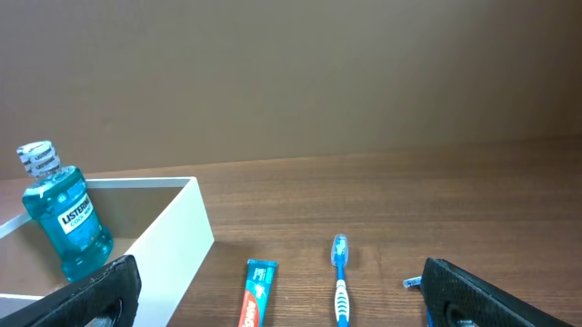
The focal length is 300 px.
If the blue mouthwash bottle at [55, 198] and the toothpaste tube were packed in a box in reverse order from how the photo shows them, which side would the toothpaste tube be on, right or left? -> left
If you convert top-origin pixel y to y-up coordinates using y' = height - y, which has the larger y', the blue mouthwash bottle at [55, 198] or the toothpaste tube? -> the blue mouthwash bottle
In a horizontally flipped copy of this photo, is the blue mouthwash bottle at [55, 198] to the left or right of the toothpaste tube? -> right
